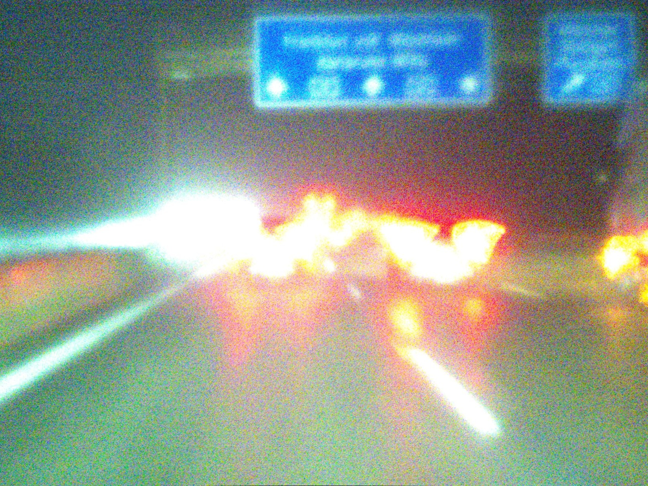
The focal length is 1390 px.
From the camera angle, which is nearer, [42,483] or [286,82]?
[42,483]

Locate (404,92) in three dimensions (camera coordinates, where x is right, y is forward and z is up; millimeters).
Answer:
(3113, 53869, 5808)

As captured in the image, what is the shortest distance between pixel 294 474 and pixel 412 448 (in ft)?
3.66

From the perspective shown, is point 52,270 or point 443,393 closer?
point 443,393

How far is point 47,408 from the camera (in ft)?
35.8

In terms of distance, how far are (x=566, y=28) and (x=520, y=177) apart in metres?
6.01

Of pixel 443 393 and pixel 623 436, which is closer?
pixel 623 436

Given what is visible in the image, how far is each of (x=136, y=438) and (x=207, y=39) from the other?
45.5 m

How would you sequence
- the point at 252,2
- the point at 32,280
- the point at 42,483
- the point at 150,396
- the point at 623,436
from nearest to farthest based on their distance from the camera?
the point at 42,483, the point at 623,436, the point at 150,396, the point at 32,280, the point at 252,2

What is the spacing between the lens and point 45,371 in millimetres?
13725

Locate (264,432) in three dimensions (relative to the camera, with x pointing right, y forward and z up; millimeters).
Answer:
(-428, 10016, -1358)

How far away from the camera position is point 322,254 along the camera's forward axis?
29743mm

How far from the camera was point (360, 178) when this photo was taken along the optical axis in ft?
178

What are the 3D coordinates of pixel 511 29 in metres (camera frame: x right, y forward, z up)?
(7.26, 53.77, 8.22)

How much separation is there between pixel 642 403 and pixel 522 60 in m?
43.3

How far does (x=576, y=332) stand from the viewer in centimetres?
5455

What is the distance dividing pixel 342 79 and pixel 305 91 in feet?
4.86

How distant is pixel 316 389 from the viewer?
1216 centimetres

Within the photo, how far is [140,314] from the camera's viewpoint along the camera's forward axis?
2215cm

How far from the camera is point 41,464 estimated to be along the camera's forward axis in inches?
338

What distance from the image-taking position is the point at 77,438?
9626 mm

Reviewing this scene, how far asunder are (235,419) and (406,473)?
2.62 m

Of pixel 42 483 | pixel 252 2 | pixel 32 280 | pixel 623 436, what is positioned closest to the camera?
pixel 42 483
